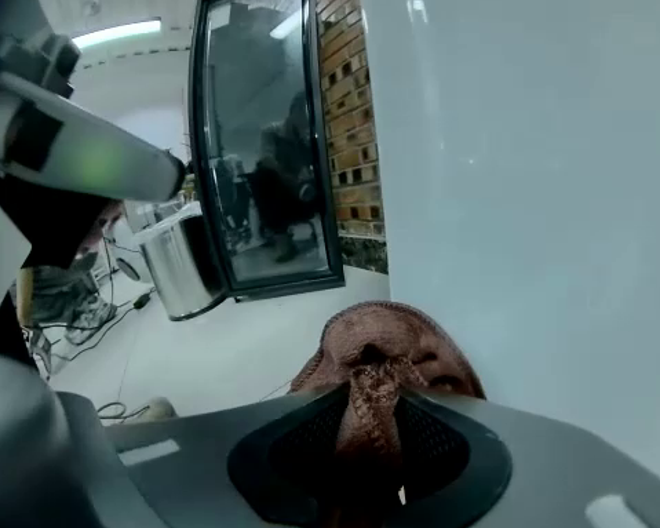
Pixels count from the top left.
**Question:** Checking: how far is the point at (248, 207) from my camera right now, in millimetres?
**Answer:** approx. 582 mm

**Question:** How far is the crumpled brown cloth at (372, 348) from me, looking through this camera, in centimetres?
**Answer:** approx. 9.5 cm

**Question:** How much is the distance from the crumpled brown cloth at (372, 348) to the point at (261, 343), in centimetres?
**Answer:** approx. 41.7 cm

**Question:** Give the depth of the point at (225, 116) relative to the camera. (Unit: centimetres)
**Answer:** approx. 51.5 cm

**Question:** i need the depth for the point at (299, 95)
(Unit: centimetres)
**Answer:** approx. 48.8 cm

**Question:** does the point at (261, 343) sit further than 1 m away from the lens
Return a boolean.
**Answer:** false

